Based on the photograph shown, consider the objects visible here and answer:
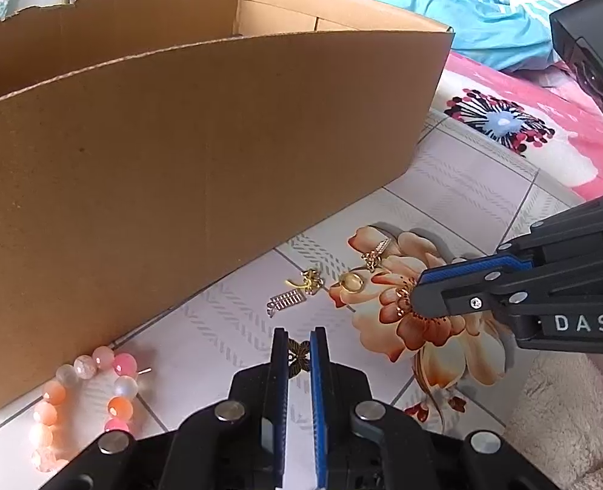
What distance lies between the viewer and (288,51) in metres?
0.108

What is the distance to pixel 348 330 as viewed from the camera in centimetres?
16.4

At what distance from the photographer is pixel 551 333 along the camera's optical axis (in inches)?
3.55

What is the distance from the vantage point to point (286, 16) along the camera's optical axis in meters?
0.266

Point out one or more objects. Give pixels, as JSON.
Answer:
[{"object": "bronze charm", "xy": [297, 355]}]

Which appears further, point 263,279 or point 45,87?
point 263,279

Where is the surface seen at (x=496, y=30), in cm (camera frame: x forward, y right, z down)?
(52.5, 35.3, -38.9)

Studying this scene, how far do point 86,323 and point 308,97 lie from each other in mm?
118

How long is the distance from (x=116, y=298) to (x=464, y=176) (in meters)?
0.247

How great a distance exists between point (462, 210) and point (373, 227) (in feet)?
0.248

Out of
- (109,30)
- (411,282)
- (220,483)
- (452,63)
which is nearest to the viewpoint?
(220,483)

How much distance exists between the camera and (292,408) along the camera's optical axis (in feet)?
0.440

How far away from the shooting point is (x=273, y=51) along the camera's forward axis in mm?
104

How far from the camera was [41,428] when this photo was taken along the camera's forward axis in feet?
0.345

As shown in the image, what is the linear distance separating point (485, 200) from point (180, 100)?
22.8 cm

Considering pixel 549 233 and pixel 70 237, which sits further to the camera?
pixel 549 233

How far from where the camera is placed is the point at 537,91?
0.528m

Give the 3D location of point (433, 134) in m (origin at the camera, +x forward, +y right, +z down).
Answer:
(0.290, 0.111, -0.093)
